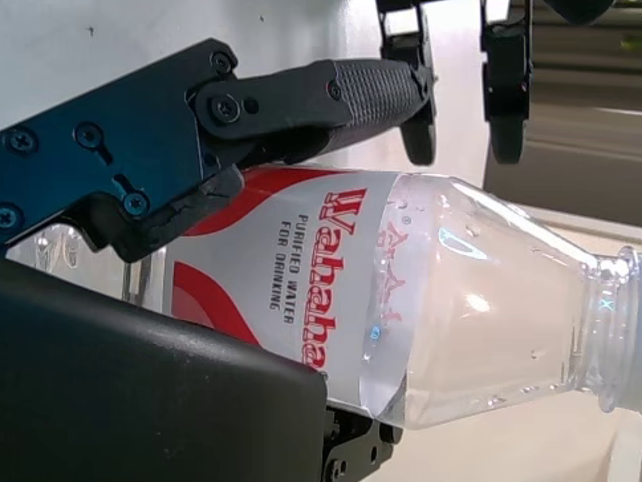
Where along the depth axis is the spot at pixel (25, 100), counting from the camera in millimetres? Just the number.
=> 144
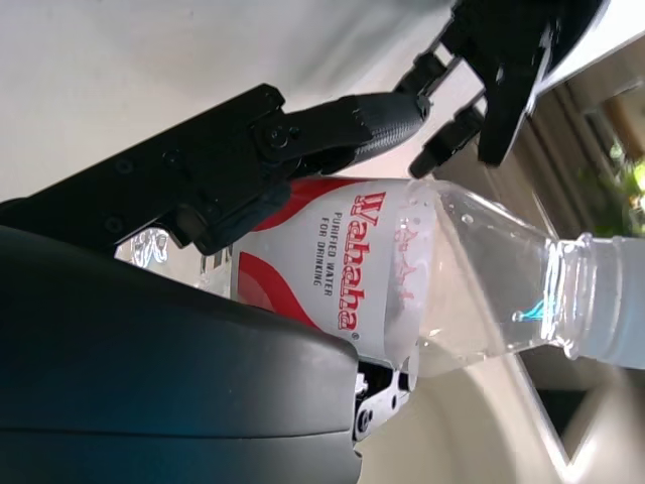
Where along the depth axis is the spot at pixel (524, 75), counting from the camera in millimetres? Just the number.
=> 232
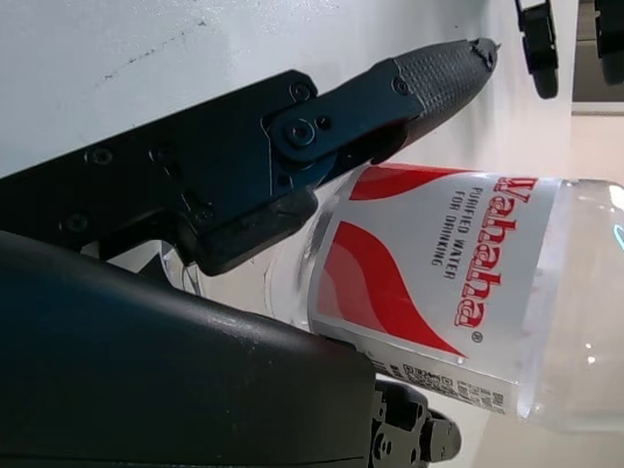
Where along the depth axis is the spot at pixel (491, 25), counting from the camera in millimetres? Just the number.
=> 371
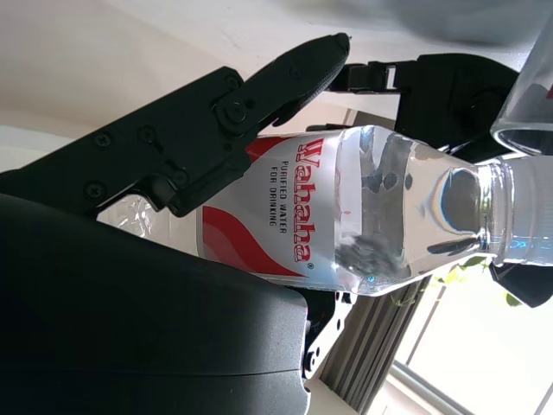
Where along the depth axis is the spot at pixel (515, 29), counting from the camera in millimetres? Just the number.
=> 198
